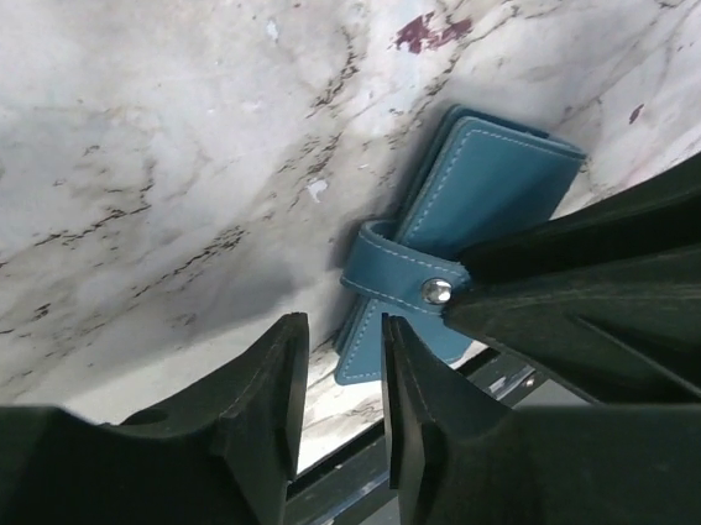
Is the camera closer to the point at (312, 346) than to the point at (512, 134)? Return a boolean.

false

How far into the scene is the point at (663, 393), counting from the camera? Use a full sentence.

The camera sees the point at (663, 393) at a depth of 143 mm.

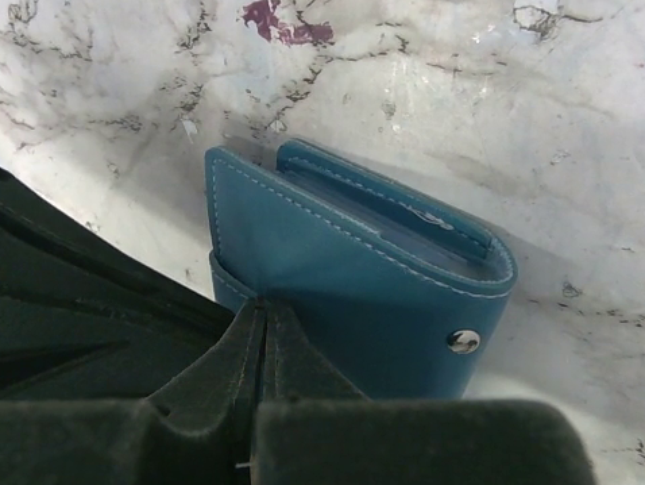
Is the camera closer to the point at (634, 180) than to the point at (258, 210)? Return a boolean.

true

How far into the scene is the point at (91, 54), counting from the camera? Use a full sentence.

The camera sees the point at (91, 54) at a depth of 167 mm.

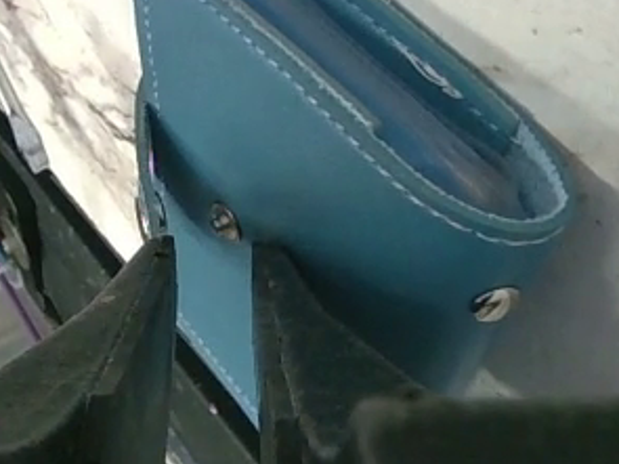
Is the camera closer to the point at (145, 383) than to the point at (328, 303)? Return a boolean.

true

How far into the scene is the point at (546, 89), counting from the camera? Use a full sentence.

The camera sees the point at (546, 89) at a depth of 102 mm.

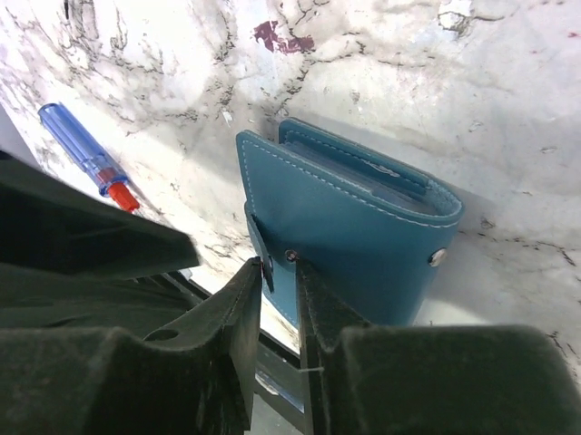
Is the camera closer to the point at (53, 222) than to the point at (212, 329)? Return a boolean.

false

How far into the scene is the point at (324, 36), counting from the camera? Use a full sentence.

The camera sees the point at (324, 36) at a depth of 105 mm.

